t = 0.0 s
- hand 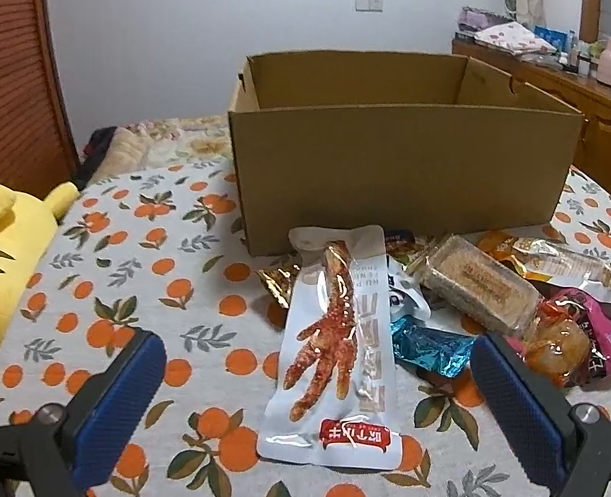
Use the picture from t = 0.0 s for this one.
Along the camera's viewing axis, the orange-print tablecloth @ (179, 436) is seven inches out.
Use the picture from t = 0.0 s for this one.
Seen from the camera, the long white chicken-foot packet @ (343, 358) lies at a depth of eight inches.
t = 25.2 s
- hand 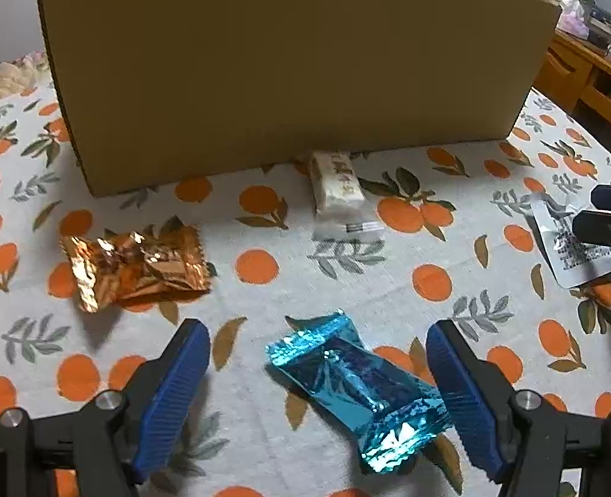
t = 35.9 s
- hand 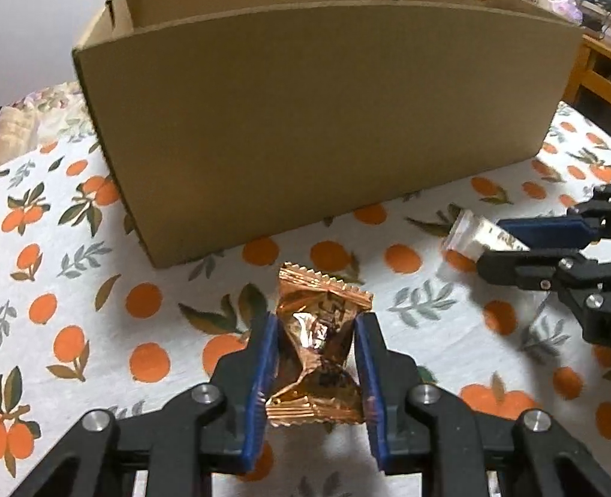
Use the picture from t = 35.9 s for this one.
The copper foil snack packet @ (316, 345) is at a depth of five inches.
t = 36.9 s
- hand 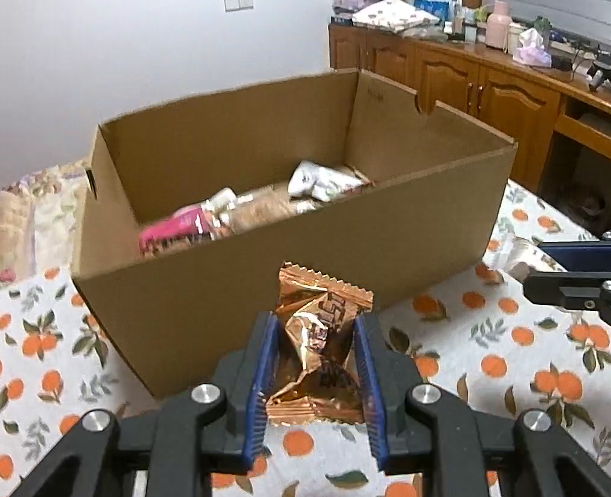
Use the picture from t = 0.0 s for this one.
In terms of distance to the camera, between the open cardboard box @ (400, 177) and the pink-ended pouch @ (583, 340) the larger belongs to the open cardboard box.
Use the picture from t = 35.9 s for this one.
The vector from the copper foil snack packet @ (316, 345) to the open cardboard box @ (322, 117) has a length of four inches.
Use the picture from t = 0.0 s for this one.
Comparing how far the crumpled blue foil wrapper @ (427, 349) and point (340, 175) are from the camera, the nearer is the crumpled blue foil wrapper @ (427, 349).
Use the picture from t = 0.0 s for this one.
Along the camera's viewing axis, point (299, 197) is eleven inches out.
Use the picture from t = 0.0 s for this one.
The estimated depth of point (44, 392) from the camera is eight inches.
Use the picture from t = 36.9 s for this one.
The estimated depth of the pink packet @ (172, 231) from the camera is thirteen inches.
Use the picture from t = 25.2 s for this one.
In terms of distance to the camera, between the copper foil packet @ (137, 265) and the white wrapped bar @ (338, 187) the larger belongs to the white wrapped bar.
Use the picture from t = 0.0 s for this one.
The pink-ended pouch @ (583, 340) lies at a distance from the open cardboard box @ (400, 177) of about seven inches.
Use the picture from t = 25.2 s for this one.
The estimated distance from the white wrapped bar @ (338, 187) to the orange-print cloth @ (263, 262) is two inches.
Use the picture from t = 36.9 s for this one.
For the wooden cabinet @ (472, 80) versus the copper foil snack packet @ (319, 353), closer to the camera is the copper foil snack packet.
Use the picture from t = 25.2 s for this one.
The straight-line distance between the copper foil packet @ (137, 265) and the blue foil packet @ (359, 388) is four inches.
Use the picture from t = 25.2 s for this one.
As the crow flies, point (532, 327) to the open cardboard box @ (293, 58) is seven inches.
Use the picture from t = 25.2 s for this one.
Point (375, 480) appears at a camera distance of four inches.
